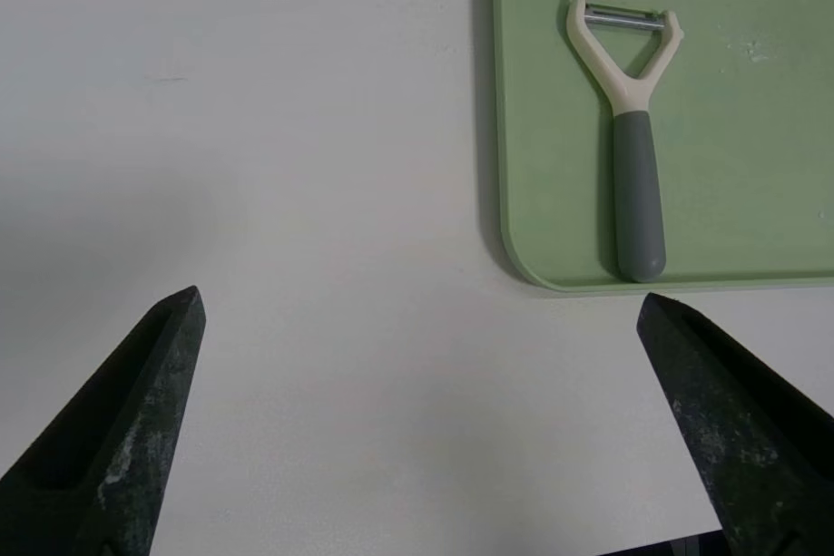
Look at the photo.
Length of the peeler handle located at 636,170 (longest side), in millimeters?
Around 85 mm long.

